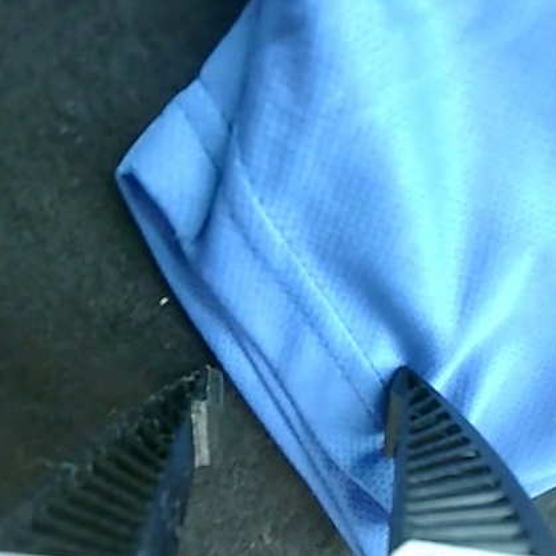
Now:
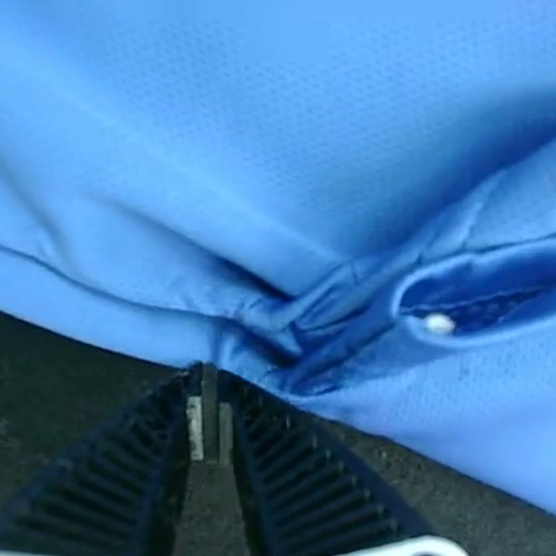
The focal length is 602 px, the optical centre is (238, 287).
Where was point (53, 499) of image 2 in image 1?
on the gripper
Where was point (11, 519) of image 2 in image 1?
on the gripper
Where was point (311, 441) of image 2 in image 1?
on the gripper
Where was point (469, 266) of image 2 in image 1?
out of view
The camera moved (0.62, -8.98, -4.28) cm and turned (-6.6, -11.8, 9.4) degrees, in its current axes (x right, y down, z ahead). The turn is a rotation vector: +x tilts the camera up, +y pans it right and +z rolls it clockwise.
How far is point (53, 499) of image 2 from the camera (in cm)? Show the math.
Same point in image 1: it moves with the camera, so can't triangulate
Depth by eye ~ 8.9 cm
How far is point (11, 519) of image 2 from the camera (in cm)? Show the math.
Same point in image 1: it moves with the camera, so can't triangulate
Depth by eye ~ 8.4 cm
